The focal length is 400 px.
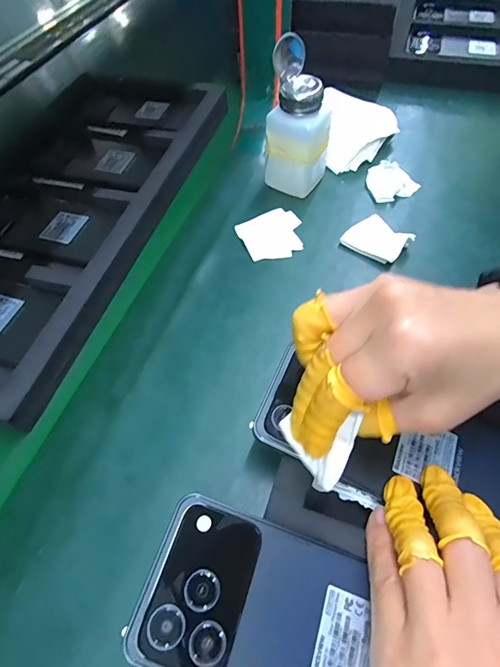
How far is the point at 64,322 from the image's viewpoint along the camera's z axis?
12.88 inches

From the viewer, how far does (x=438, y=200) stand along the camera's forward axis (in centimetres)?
41.6

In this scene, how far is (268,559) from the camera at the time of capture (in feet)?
0.680

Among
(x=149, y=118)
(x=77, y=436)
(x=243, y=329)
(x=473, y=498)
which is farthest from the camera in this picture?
(x=149, y=118)

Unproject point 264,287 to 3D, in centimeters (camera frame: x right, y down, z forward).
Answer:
(1.3, -4.2, 36.2)

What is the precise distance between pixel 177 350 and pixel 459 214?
1.036 feet

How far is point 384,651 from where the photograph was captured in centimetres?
17.7

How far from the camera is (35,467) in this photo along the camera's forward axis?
282mm

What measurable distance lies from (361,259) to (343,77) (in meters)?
0.311

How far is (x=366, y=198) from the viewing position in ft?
1.387

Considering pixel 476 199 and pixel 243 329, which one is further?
pixel 476 199

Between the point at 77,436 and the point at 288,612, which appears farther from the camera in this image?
the point at 77,436

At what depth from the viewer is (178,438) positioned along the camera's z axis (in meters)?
0.290

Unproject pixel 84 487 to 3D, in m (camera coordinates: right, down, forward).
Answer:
(-0.114, 0.106, 0.273)

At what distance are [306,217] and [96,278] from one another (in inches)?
8.49

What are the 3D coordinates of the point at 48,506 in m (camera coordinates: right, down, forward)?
(-0.136, 0.117, 0.269)

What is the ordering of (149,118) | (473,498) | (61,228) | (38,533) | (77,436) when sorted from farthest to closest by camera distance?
1. (149,118)
2. (61,228)
3. (77,436)
4. (38,533)
5. (473,498)

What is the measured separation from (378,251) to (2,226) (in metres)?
0.377

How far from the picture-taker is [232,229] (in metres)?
0.400

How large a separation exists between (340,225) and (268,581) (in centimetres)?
32.4

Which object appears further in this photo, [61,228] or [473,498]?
[61,228]

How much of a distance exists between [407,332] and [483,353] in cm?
3.9

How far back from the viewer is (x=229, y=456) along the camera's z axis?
0.911 feet
